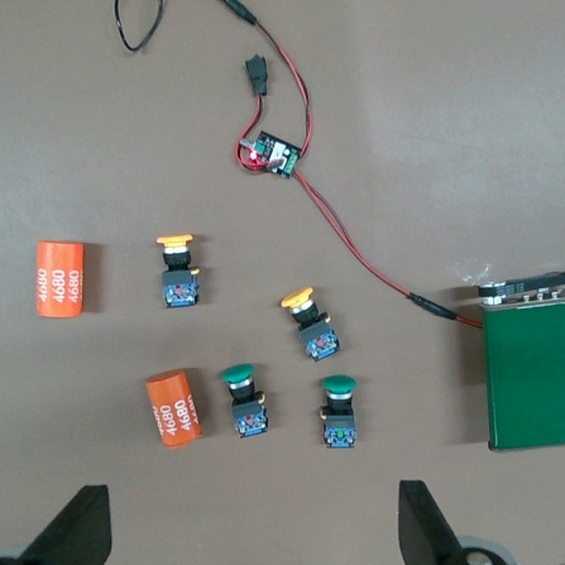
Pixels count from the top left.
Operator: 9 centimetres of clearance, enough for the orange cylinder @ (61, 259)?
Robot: yep
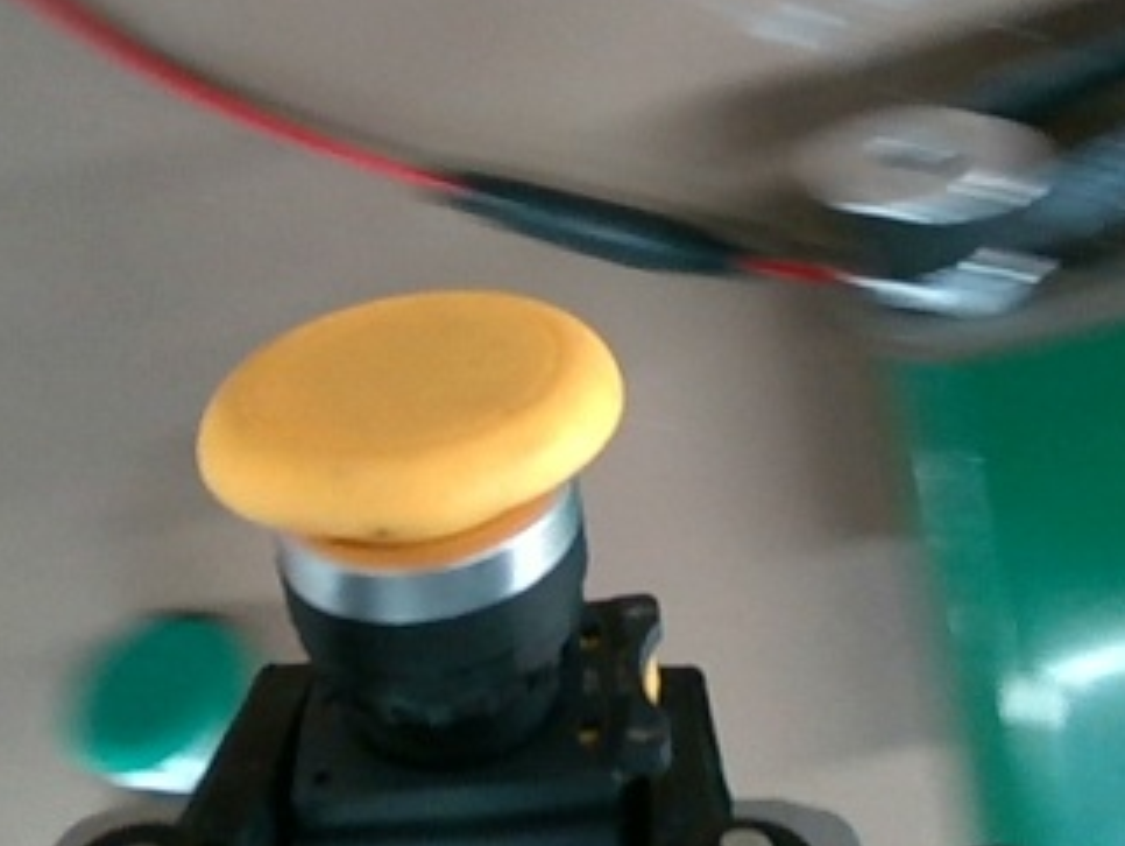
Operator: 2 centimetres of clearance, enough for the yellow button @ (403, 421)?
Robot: nope
